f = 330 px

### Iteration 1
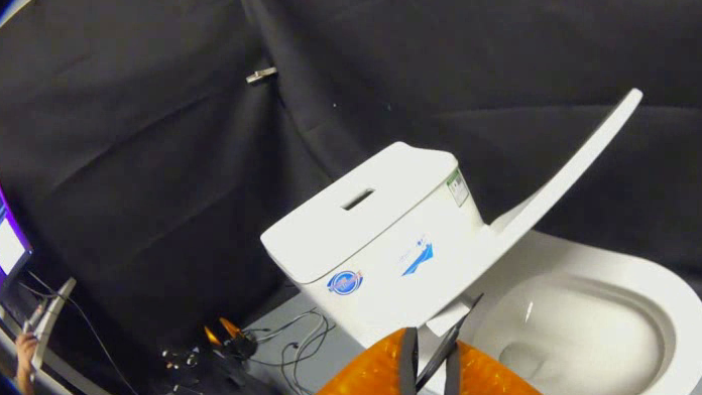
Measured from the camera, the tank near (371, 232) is 51 centimetres away.
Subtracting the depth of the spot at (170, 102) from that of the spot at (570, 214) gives -38 centimetres.
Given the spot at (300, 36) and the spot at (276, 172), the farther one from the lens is the spot at (276, 172).
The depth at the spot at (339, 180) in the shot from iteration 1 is 69 centimetres.

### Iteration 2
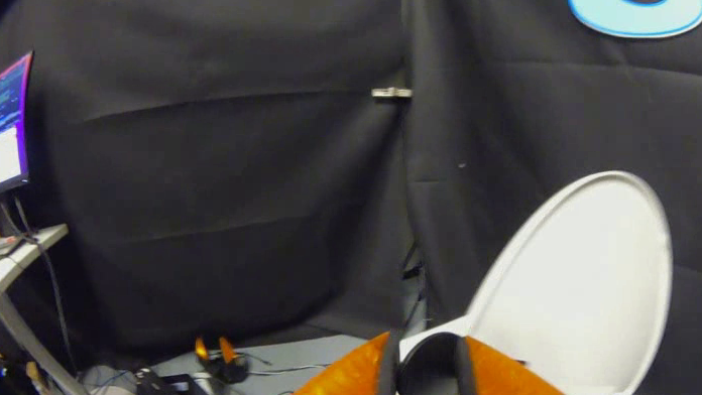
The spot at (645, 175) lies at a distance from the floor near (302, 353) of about 132 centimetres.
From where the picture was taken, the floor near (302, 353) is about 119 centimetres away.

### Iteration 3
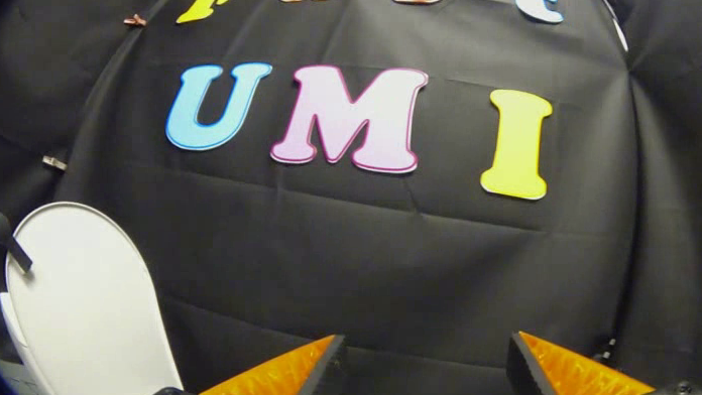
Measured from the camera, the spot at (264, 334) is 70 centimetres away.
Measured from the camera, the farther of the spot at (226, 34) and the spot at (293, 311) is the spot at (226, 34).
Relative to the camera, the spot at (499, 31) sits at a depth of 82 centimetres.
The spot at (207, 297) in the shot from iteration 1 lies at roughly 125 centimetres from the camera.

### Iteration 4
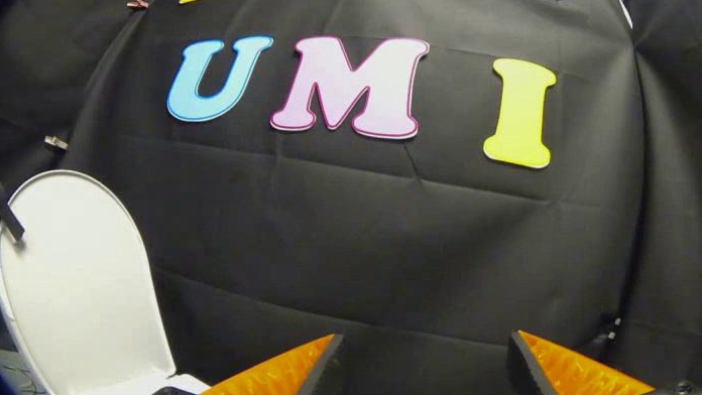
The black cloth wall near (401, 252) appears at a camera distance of 66 centimetres.
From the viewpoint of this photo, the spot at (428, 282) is 64 centimetres away.

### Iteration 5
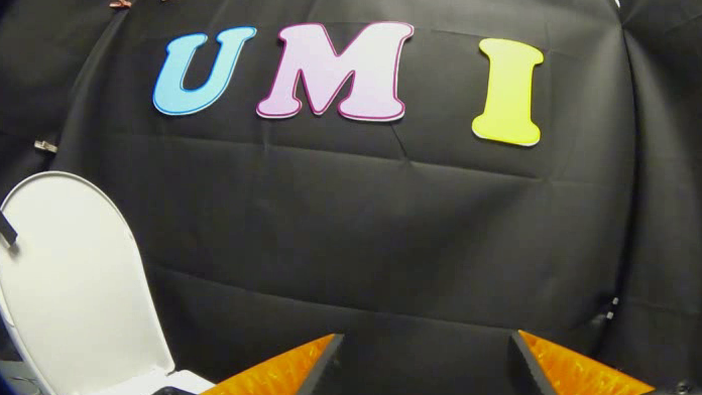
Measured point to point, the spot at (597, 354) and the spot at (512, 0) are 116 centimetres apart.
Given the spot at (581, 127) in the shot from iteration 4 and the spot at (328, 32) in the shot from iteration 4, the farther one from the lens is the spot at (328, 32) in the shot from iteration 4.
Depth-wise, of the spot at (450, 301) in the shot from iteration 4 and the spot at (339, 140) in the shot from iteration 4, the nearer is the spot at (450, 301) in the shot from iteration 4.
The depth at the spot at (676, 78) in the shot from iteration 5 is 45 centimetres.
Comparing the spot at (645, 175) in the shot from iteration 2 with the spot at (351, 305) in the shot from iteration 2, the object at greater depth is the spot at (351, 305) in the shot from iteration 2.
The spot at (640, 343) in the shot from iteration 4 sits 47 centimetres from the camera.
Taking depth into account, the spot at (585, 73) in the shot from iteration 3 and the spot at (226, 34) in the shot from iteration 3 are 123 centimetres apart.
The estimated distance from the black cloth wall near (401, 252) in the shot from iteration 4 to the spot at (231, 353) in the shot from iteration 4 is 52 centimetres.
